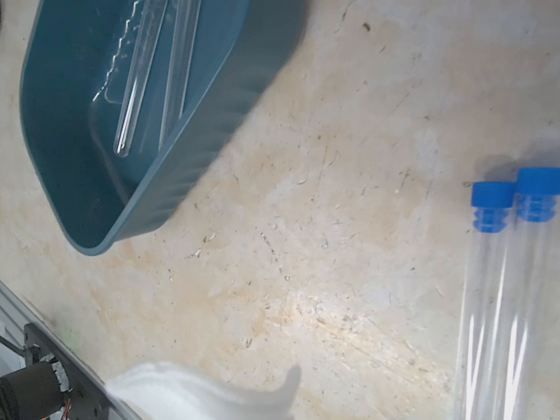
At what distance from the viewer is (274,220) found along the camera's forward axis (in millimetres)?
253

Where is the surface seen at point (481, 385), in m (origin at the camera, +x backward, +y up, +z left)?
(-0.192, -0.080, -0.097)

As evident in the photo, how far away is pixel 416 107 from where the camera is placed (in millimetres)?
200

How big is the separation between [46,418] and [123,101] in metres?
0.382

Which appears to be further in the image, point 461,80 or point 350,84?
point 350,84

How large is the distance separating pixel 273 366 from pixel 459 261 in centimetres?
14.0

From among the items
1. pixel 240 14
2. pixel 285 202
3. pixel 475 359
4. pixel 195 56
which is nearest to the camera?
pixel 240 14

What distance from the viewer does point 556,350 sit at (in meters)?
0.176

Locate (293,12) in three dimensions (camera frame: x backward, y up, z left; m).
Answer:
(-0.205, 0.093, -0.005)

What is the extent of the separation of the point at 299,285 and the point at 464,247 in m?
0.097

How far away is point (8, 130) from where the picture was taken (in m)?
0.467

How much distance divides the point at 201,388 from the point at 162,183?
17.4 cm

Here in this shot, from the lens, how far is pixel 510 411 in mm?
187

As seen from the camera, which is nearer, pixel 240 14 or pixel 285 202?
pixel 240 14

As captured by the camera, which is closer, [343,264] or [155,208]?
[343,264]

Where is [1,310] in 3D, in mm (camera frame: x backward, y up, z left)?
(-551, -149, 440)

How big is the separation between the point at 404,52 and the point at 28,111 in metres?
0.282

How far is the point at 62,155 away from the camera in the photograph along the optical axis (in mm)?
312

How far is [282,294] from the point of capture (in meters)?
0.254

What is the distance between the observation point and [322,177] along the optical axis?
9.10 inches

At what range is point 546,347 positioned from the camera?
178 millimetres

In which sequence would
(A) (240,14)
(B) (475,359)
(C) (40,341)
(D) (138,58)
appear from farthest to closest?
(C) (40,341) > (D) (138,58) > (B) (475,359) > (A) (240,14)

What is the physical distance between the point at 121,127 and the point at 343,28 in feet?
0.630
